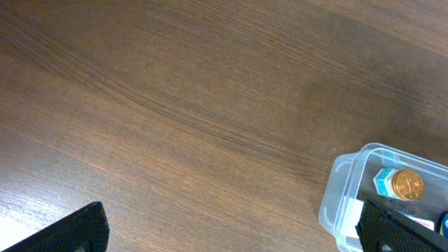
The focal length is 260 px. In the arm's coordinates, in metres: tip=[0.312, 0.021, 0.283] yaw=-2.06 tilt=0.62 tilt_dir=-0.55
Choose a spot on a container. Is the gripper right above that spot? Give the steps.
Container: pixel (353, 173)
Where the gripper would land: (226, 177)
Gap right in the image ≈ 0.146 m
Gap up in the image ≈ 0.009 m
Image right, in the arm's axes = (cos(yaw), sin(yaw)) = (cos(-2.06), sin(-2.06)) = (-0.470, -0.883)
Image up, in the arm's axes = (-sin(yaw), cos(yaw)) = (0.883, -0.470)
Move = gap right × image right + gap up × image up = 0.146 × (-0.470, -0.883) + 0.009 × (0.883, -0.470) = (-0.061, -0.133) m
Goal = tip + move = (0.312, 0.021) + (-0.061, -0.133) = (0.251, -0.112) m
Distance to move = √((-0.061)² + (-0.133)²) = 0.146 m
Lined up (within 0.02 m)? 0.146 ≥ 0.02, so no
